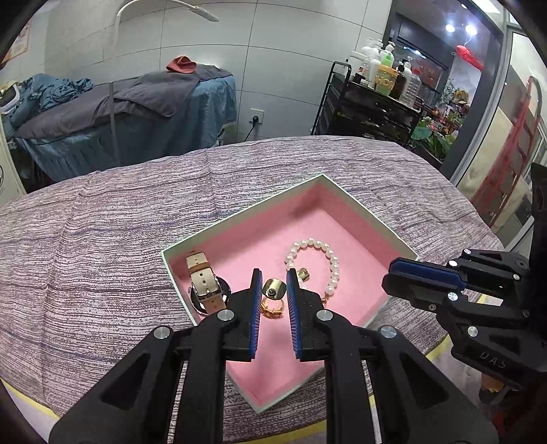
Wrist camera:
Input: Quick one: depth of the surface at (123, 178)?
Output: Approx. 28.0 centimetres
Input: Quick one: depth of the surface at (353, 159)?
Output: Approx. 36.7 centimetres
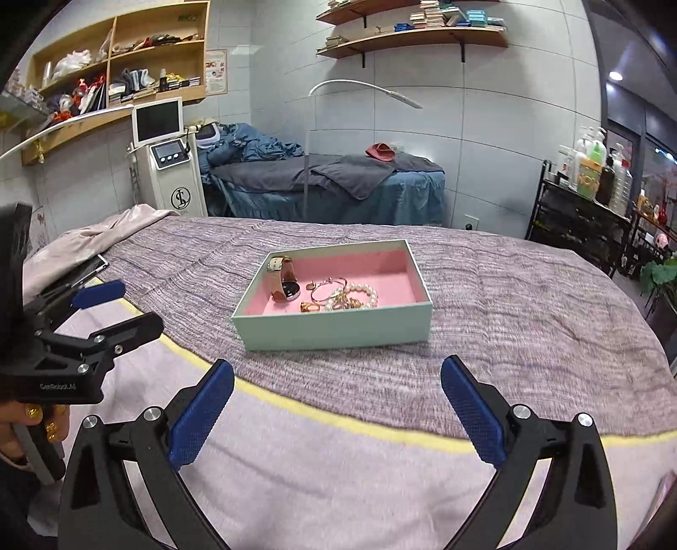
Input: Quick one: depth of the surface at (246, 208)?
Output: Approx. 146.5 centimetres
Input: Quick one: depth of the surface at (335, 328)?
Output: Approx. 24.3 centimetres
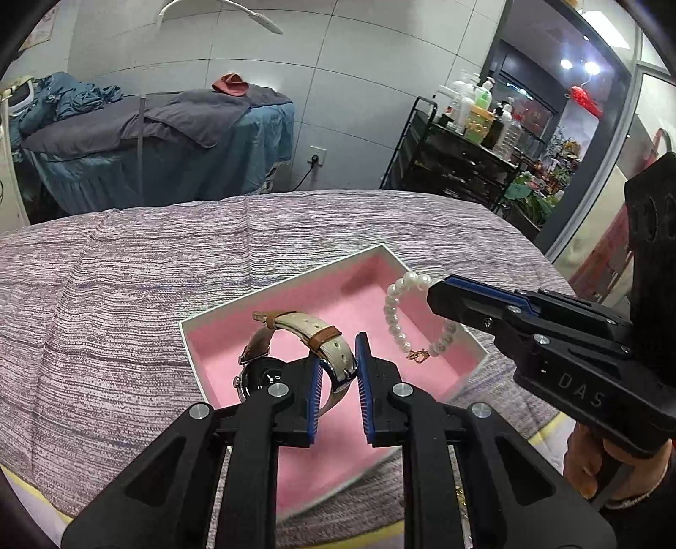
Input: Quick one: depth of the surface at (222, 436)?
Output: Approx. 6.2 centimetres
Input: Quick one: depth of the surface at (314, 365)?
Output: Approx. 9.3 centimetres
